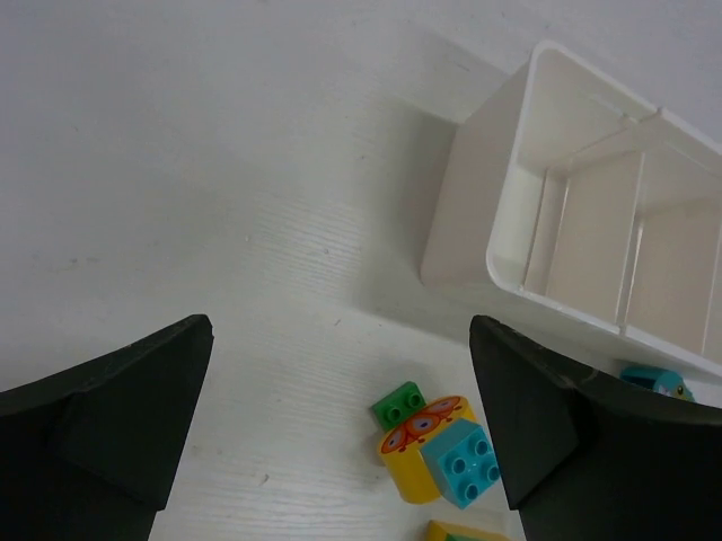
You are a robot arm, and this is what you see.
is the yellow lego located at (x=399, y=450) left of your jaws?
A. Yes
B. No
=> B. No
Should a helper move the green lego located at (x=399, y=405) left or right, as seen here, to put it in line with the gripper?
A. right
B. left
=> B. left
